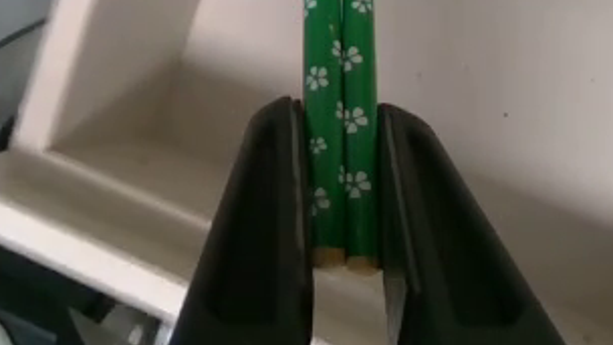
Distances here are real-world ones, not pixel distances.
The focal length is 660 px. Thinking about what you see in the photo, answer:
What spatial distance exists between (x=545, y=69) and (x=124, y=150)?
0.260 meters

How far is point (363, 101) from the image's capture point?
0.427ft

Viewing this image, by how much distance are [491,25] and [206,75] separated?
186 mm

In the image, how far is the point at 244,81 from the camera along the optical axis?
437mm

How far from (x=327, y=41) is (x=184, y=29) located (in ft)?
1.028

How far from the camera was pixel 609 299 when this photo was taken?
16.17 inches

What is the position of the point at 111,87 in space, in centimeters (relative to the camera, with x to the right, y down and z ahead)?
(-10.9, -4.8, 36.4)

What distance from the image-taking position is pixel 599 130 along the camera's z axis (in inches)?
15.98

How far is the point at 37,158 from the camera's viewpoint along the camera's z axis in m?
0.320

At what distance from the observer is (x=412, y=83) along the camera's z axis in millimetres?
419

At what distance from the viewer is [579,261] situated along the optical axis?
16.33 inches

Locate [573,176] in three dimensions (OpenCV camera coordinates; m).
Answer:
(0.165, 0.002, 0.412)

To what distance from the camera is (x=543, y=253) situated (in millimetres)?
417

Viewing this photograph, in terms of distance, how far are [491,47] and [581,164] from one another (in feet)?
0.299

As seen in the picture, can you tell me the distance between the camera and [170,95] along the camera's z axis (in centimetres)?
44.3

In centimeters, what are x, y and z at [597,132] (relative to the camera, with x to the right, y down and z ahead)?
(17.8, -2.5, 40.6)
